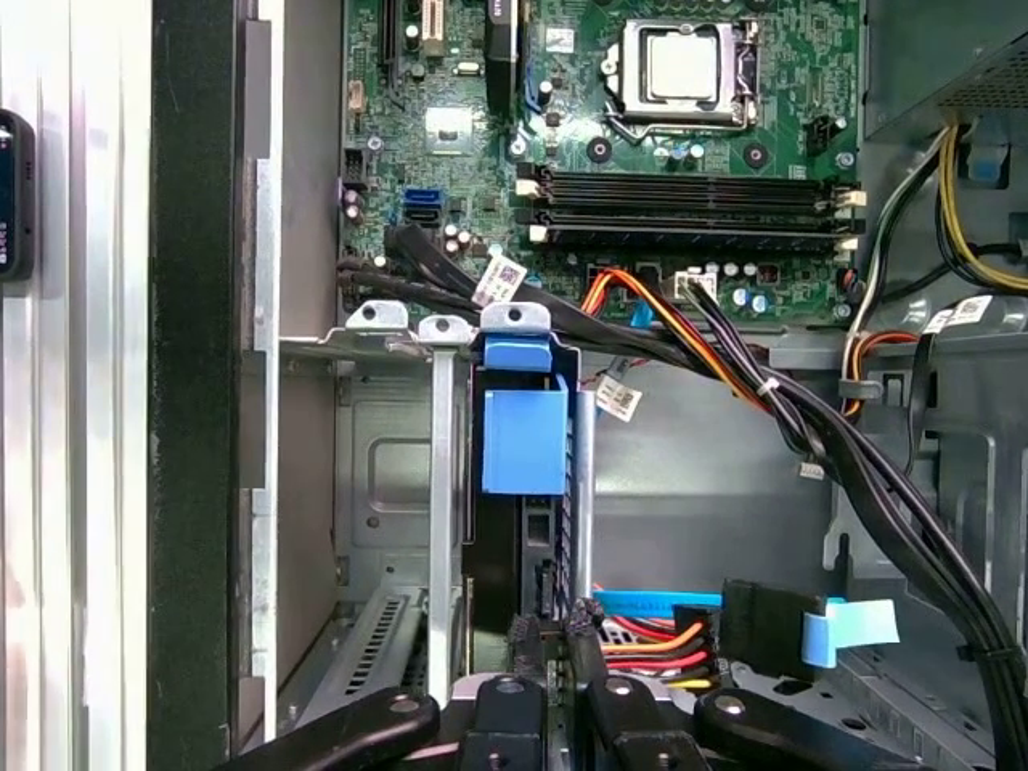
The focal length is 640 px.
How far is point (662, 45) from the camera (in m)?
0.295
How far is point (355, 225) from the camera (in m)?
0.294
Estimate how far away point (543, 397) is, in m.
0.159
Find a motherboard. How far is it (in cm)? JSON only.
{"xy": [662, 140], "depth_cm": 30.1}
